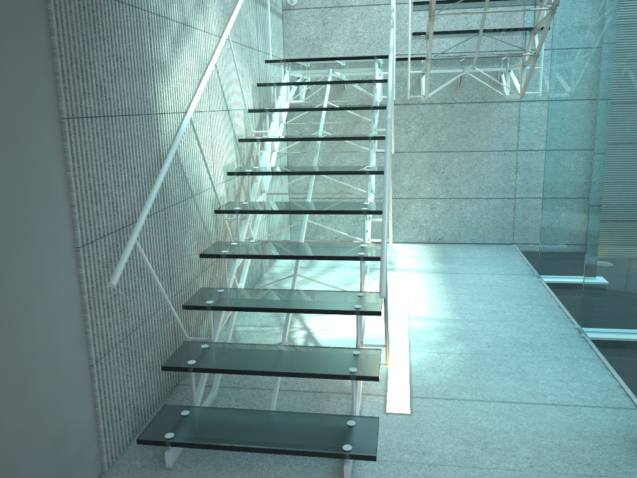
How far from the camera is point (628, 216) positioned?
2.33 meters

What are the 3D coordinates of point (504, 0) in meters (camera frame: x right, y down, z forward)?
(1.07, -1.26, 3.17)

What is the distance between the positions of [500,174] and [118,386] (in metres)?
3.65

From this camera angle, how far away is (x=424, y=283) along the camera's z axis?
3821mm

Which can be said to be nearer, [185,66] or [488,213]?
[185,66]

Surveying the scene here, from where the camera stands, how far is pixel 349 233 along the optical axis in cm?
497

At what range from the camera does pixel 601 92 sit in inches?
105

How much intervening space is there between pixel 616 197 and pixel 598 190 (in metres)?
0.23

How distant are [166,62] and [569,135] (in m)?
2.25

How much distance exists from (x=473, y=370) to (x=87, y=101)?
1.99m

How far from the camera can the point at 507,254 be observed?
4469mm

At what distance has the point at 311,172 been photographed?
9.26ft

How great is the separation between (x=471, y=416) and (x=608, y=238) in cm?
107

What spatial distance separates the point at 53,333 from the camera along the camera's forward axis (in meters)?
1.65

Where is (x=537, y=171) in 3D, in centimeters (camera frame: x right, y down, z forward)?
(155, -34, 390)

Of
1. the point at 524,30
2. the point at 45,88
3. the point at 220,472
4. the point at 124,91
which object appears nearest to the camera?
the point at 45,88

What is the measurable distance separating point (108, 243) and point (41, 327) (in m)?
0.42

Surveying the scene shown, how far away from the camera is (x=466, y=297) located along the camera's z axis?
353 cm

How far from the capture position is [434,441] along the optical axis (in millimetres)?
2045

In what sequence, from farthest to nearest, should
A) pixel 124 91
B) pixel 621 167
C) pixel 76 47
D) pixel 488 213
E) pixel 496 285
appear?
pixel 488 213, pixel 496 285, pixel 621 167, pixel 124 91, pixel 76 47

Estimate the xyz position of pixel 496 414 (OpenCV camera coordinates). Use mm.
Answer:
(714, 781, 2209)

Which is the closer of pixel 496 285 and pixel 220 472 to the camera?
pixel 220 472
